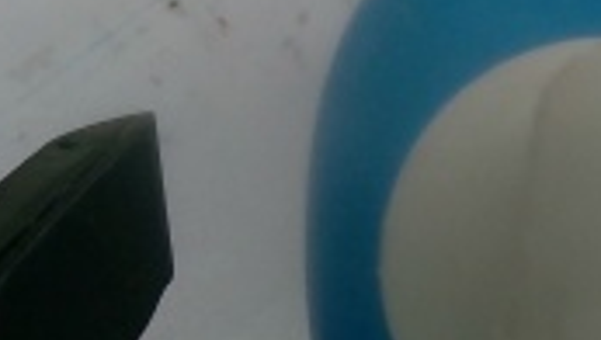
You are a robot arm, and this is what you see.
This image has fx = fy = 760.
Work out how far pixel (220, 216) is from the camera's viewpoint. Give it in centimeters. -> Looks like 25.1 cm.
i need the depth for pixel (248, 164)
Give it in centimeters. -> 24.9 cm, roughly.
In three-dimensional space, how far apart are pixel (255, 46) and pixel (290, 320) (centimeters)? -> About 8.9 cm.
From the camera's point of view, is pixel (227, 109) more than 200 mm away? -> yes
